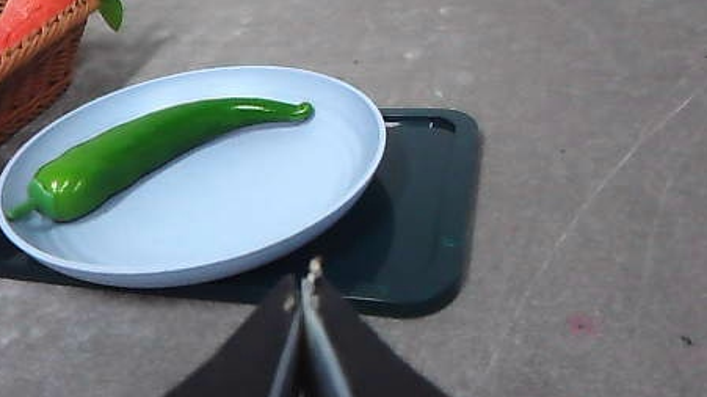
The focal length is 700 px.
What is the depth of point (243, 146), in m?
0.405
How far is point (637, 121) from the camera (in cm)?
38.5
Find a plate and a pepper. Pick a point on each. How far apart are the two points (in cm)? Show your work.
Plate: at (232, 206), depth: about 35.7 cm
Pepper: at (107, 163), depth: about 36.1 cm
Gap in the image plane: about 6.8 cm
Depth gap = 36.1 - 35.7 = 0.4 cm
Distance = sqrt(gap in the image plane^2 + depth gap^2) = sqrt(6.8^2 + 0.4^2) = 6.8 cm
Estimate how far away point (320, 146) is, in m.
0.390
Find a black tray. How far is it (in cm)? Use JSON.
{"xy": [395, 250], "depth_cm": 31.7}
